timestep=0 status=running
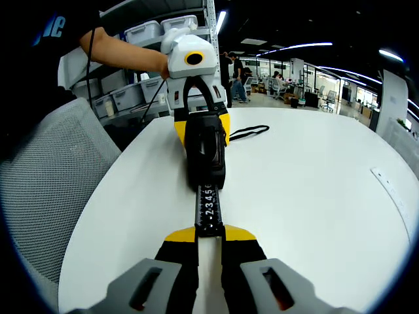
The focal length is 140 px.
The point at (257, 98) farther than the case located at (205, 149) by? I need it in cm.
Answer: 394.9 cm
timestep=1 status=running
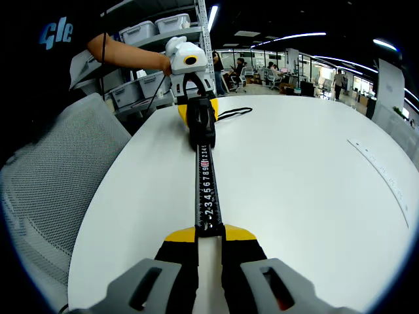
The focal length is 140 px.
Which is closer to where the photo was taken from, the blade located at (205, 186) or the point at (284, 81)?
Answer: the blade located at (205, 186)
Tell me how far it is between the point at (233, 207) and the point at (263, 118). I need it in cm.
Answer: 27.2 cm
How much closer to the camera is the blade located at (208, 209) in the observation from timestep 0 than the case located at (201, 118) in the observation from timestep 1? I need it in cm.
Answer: 8.9 cm
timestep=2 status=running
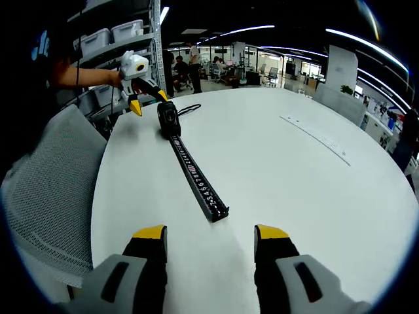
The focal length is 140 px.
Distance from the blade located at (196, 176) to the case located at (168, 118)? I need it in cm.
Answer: 17.0 cm
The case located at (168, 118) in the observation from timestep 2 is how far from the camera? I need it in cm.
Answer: 30.5 cm
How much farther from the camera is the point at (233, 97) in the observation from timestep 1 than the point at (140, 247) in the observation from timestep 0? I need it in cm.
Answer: 45.0 cm
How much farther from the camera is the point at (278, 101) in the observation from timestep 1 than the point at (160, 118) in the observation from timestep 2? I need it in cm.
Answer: 15.5 cm
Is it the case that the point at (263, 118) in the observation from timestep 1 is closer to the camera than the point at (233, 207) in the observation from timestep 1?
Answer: nope
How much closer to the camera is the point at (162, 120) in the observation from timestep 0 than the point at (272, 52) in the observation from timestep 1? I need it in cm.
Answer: 373.6 cm
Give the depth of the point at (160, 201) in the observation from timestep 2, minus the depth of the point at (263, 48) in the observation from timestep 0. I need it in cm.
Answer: -381.2 cm
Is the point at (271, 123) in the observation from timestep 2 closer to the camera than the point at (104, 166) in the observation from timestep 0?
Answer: nope
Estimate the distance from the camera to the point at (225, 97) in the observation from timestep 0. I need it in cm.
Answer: 20.8 cm
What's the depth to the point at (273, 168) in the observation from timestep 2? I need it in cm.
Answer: 24.2 cm
